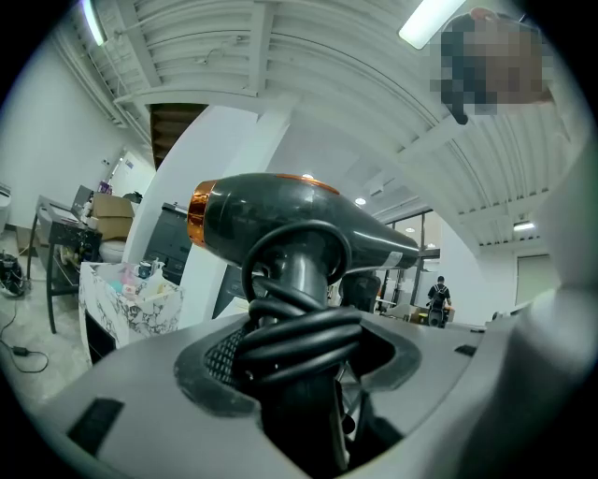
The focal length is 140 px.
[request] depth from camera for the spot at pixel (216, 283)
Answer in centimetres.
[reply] Its depth is about 89.8 cm.
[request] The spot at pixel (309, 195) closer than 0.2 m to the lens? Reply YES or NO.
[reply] YES
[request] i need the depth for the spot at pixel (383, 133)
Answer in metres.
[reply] It's 1.300 m away.
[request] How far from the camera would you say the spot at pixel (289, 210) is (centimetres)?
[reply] 9.7 cm from the camera.
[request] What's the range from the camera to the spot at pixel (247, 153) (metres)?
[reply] 0.966 m, roughly.
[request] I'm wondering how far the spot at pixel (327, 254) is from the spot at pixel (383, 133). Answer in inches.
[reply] Approximately 80.1 in.
